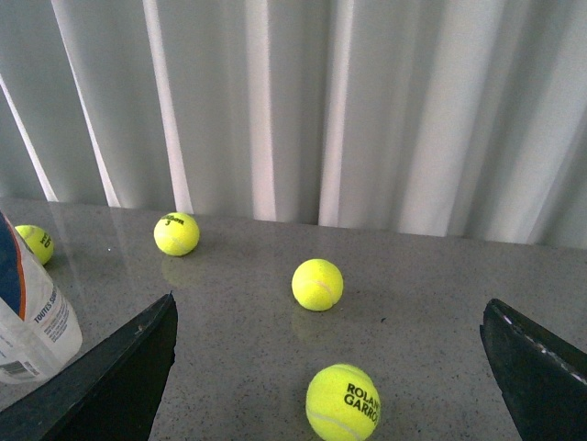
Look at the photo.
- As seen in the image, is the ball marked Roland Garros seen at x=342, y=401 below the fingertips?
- Yes.
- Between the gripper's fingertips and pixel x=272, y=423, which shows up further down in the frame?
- Pixel x=272, y=423.
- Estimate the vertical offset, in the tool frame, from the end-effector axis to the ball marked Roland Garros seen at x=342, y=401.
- Down 20.4 centimetres.
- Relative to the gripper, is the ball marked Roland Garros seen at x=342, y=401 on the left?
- No.
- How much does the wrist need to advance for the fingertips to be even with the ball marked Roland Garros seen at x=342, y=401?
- 10.9 centimetres.
